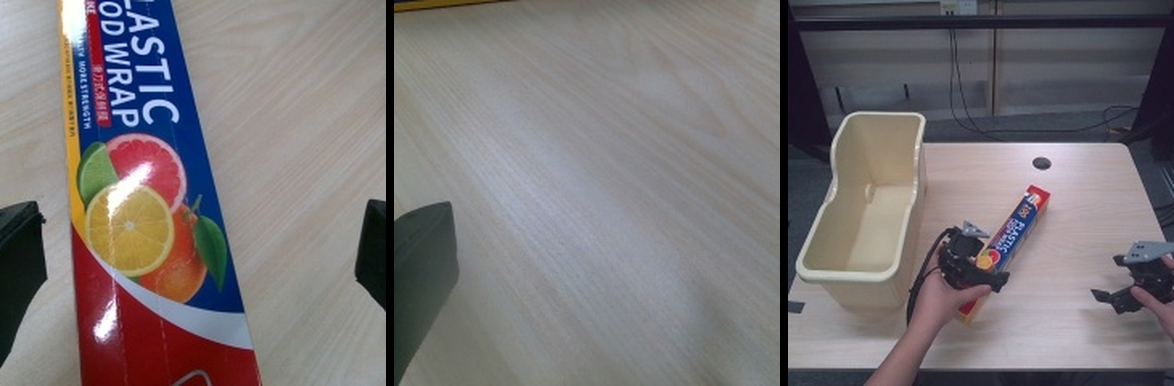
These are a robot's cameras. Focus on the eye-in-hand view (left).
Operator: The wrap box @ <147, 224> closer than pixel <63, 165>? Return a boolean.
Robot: true
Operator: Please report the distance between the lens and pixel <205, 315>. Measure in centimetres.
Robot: It's roughly 10.8 centimetres from the lens.
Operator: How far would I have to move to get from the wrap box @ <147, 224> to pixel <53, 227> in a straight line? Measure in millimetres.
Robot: I'd say 66 millimetres.
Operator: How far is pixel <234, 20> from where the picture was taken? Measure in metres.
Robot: About 0.235 metres from the camera.
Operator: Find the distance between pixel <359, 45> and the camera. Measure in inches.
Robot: 9.9 inches or so.
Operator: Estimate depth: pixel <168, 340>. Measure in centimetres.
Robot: Maybe 10.3 centimetres.
